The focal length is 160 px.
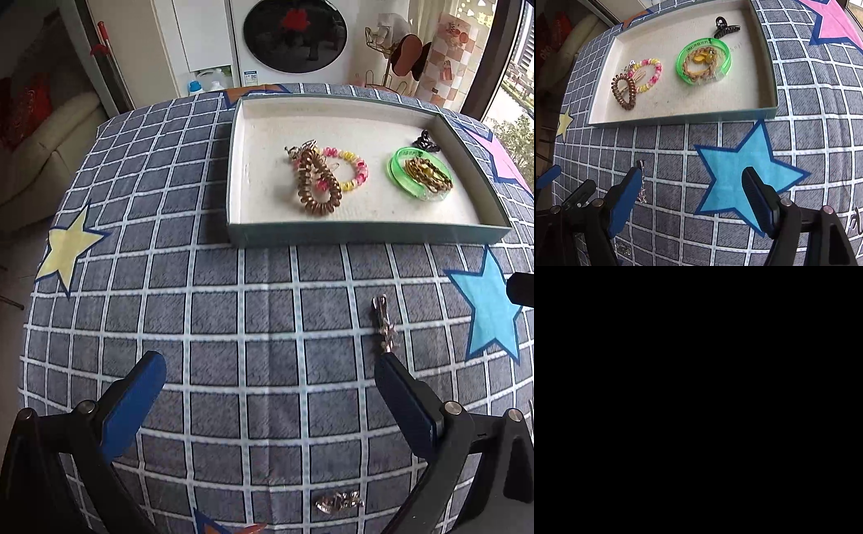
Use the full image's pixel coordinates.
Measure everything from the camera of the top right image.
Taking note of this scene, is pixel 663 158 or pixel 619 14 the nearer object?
pixel 663 158

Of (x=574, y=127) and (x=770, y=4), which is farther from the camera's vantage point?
(x=574, y=127)

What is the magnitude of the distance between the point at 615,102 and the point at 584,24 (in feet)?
3.758

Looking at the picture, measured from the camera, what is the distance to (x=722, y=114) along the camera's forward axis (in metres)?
0.163

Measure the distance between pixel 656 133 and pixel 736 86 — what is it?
12.5 cm

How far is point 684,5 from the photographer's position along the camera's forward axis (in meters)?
0.221

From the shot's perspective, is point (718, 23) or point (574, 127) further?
point (574, 127)

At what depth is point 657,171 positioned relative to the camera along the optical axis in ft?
0.680

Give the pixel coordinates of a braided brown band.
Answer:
(701, 66)

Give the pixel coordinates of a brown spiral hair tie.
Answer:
(624, 93)

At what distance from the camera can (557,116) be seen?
1260 millimetres

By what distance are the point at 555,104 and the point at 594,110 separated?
1733mm

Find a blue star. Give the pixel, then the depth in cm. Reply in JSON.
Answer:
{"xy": [729, 171], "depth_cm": 17.7}

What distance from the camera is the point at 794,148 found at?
157 millimetres

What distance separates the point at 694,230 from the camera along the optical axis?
17.5 cm

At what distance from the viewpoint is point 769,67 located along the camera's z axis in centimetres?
16.4

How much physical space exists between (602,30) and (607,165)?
1.327 meters

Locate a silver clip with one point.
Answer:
[642,182]

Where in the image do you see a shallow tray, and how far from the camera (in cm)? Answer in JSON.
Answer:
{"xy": [684, 117], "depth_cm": 17.8}

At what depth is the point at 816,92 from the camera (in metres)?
0.156

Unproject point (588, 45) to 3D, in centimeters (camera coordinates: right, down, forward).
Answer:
(-37.1, -29.4, 39.1)

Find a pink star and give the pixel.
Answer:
(832,17)

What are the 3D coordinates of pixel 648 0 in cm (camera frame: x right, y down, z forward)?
(-38.1, -102.8, 89.4)
